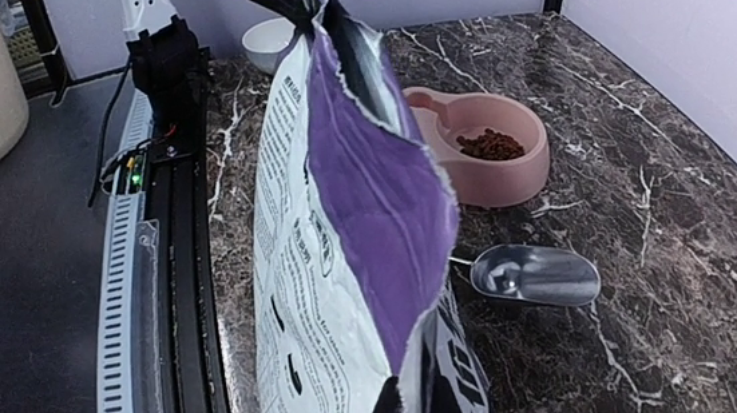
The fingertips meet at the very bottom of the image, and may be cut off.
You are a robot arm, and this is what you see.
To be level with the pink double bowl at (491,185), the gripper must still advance 36.8 centimeters.
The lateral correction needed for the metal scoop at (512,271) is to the right.
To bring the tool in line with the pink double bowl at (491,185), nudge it right.
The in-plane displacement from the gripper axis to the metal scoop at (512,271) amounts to 8.6 centimeters right and 17.1 centimeters down.
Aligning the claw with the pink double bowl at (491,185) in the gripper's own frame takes 8.0 centimeters right and 14.4 centimeters down.
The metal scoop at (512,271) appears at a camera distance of 39.6 centimeters.
